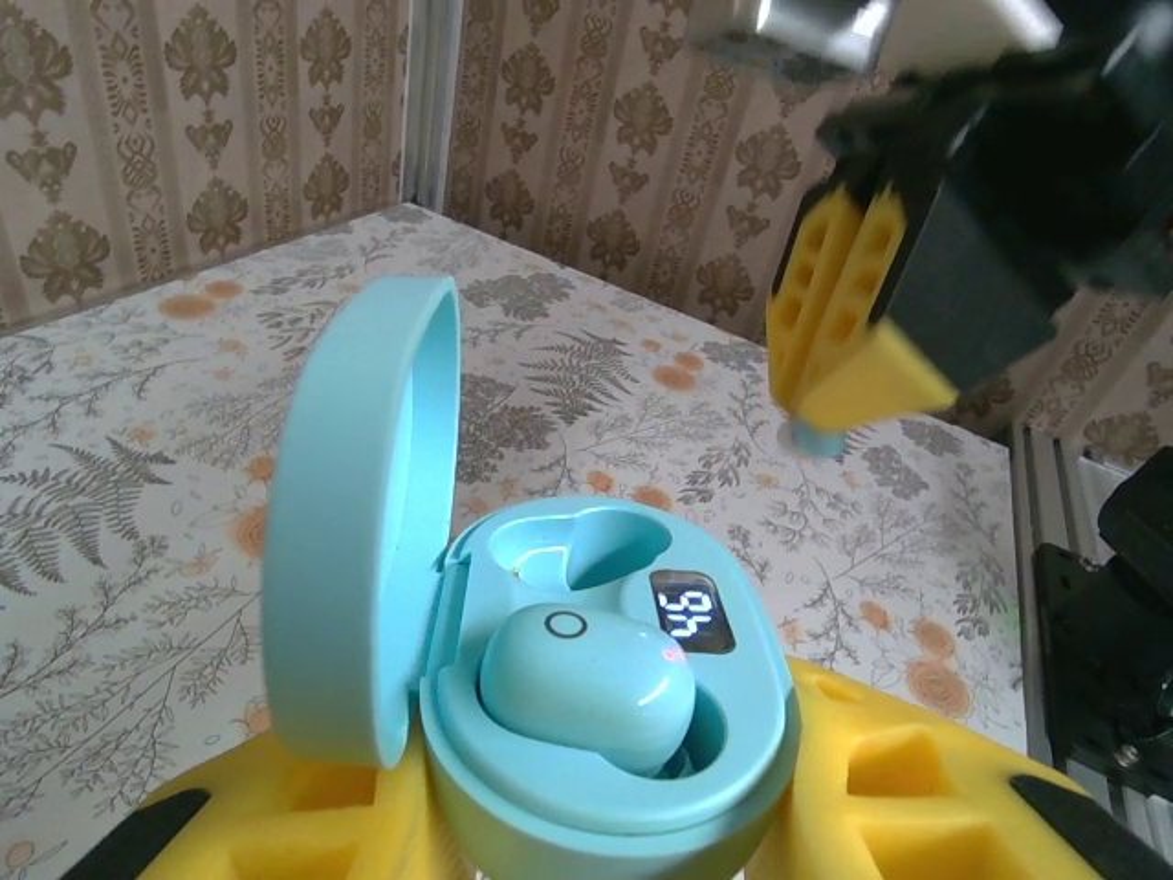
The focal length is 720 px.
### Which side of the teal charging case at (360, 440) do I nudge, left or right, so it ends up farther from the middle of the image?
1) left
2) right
2) right

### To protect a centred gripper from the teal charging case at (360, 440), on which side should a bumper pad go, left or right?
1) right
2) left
2) left

